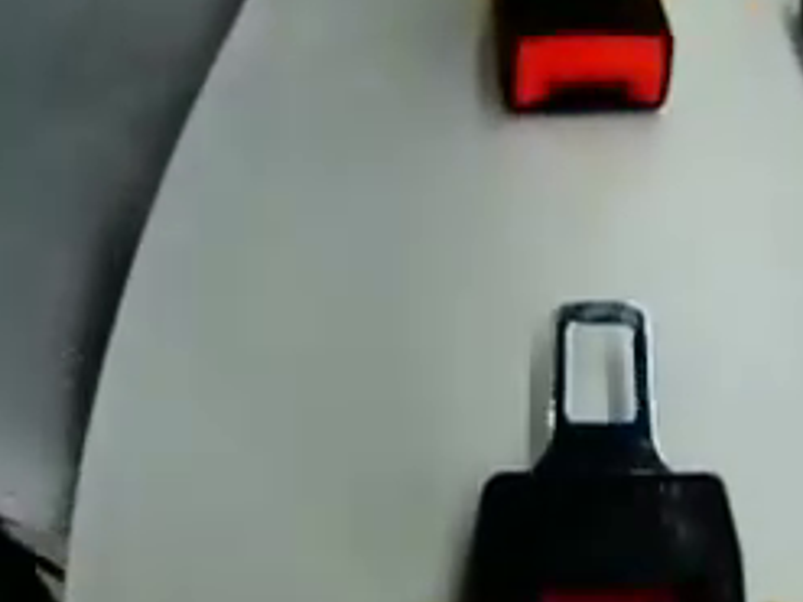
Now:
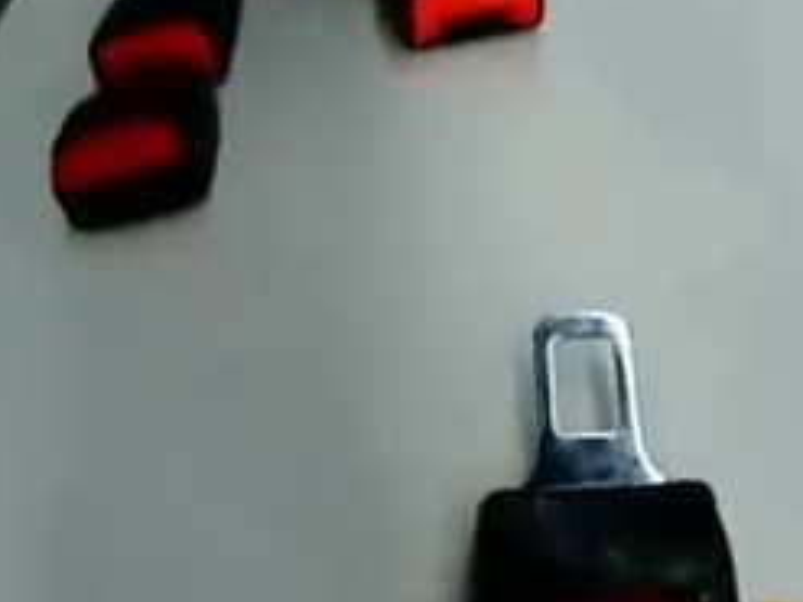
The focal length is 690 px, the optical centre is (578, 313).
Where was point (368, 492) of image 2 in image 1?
out of view
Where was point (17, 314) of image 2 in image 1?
[383, 342]
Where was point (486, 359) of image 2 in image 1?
out of view
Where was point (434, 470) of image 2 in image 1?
out of view
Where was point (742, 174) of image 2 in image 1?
out of view
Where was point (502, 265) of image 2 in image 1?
out of view
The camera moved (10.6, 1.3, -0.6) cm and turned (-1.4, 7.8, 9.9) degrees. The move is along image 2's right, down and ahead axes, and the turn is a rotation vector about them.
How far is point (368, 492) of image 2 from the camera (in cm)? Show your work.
In image 1: out of view, so can't triangulate
Depth by eye ≈ 14.6 cm
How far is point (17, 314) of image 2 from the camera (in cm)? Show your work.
In image 1: (383, 342)
Lens distortion: too large to triangulate
Depth by eye ≈ 16.0 cm
